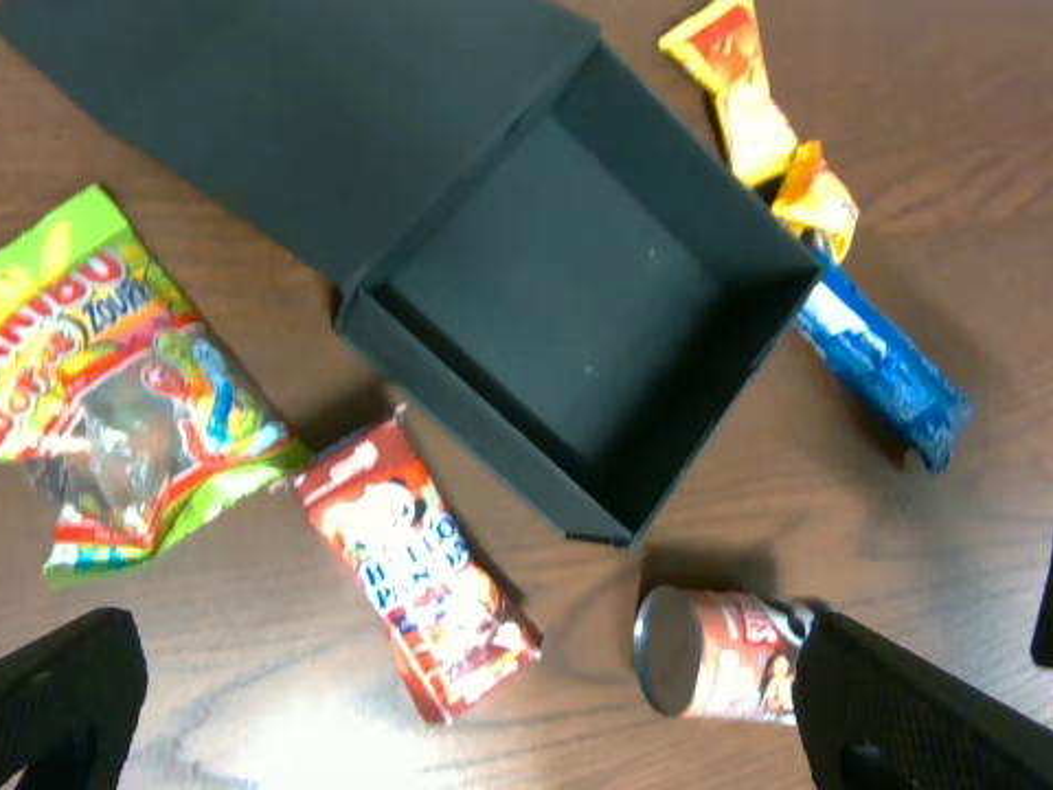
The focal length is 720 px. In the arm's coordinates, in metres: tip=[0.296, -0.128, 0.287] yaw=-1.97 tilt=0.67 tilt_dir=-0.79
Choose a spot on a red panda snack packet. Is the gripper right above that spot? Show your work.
Red panda snack packet: at (466, 644)
Where the gripper would land: (296, 539)
Offset right in the image ≈ 0.079 m
Offset up in the image ≈ -0.048 m
Image right, in the arm's axes = (cos(yaw), sin(yaw)) = (cos(-1.97), sin(-1.97)) = (-0.389, -0.921)
Image up, in the arm's axes = (-sin(yaw), cos(yaw)) = (0.921, -0.389)
Move = offset right × image right + offset up × image up = 0.079 × (-0.389, -0.921) + (-0.048) × (0.921, -0.389) = (-0.075, -0.054) m
Target = tip + move = (0.296, -0.128) + (-0.075, -0.054) = (0.221, -0.182) m
Distance to move = √((-0.075)² + (-0.054)²) = 0.092 m
Lined up (within 0.02 m)? 0.092 ≥ 0.02, so no
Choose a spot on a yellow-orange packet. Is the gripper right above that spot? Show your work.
Yellow-orange packet: at (817, 207)
Where the gripper would land: (296, 539)
Offset right in the image ≈ 0.309 m
Offset up in the image ≈ 0.209 m
Image right, in the arm's axes = (cos(yaw), sin(yaw)) = (cos(-1.97), sin(-1.97)) = (-0.389, -0.921)
Image up, in the arm's axes = (-sin(yaw), cos(yaw)) = (0.921, -0.389)
Move = offset right × image right + offset up × image up = 0.309 × (-0.389, -0.921) + 0.209 × (0.921, -0.389) = (0.072, -0.366) m
Target = tip + move = (0.296, -0.128) + (0.072, -0.366) = (0.368, -0.494) m
Distance to move = √(0.072² + (-0.366)²) = 0.373 m
Lined up (within 0.02 m)? 0.373 ≥ 0.02, so no
